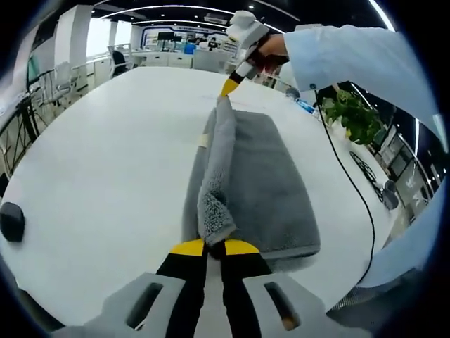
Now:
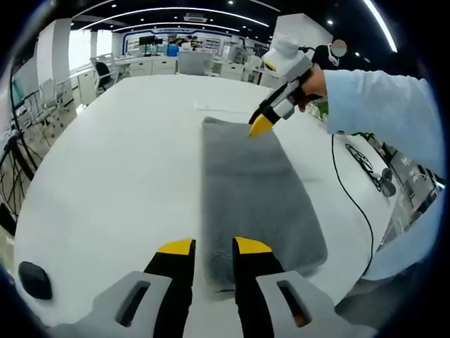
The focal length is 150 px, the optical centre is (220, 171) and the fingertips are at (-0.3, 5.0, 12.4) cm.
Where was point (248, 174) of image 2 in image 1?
[241, 151]
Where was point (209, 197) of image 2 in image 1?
[198, 171]
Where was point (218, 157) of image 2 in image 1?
[212, 134]
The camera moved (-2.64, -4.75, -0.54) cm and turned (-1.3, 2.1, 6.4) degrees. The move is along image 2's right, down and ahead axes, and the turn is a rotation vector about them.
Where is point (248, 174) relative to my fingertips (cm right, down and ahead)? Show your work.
Match in image 1: (241, 151)
Lens distortion: small
Without the rotation = (241, 151) rotated by (1.3, -2.1, -6.4) degrees = (233, 146)
Disparity in y = 146 - 174 = -28 px
Pixels from centre = 146 - 171 = -25 px
Depth = (focal length * move down - pixels from centre * move ahead) / disparity = (150 * (-4.75) - (-25) * (-0.54)) / (-28) = (-712.5 - 13.5) / (-28) = -726 / (-28) = 25.9 cm
Right of the camera = (x - centre x) * depth / focal length = (248 - 220) * 25.9 / 150 = 4.8 cm
Down from the camera = (y - centre y) * depth / focal length = (174 - 171) * 25.9 / 150 = 0.5 cm
Offset = (right, down, depth) - fingertips = (4.8, 0.5, 25.9) - (-0.3, 5.0, 12.4) = (5.1, -4.5, 13.5) cm
Would the fingertips close on that exact spot? no
